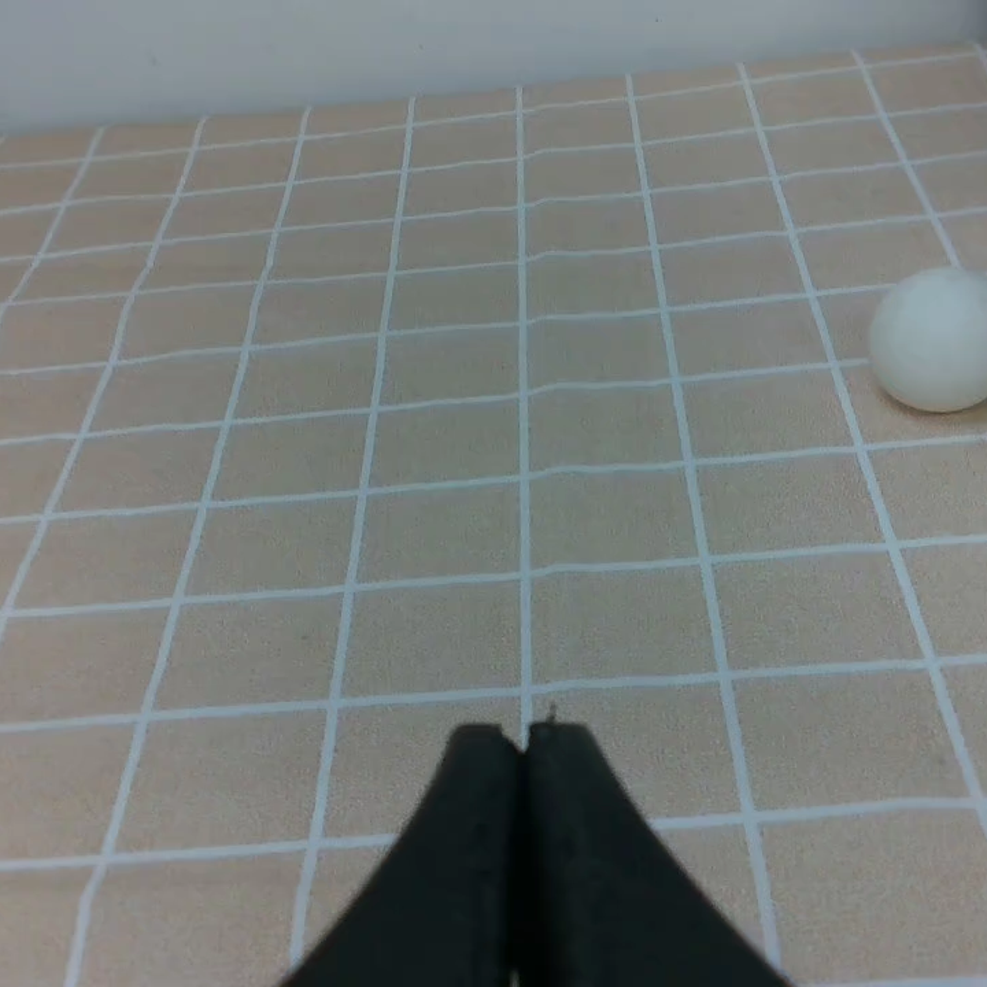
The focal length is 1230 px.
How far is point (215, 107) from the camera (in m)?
0.568
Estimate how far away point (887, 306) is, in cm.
34.1
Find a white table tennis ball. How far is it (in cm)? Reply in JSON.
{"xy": [945, 331], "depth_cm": 33.0}
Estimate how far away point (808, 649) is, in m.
0.295
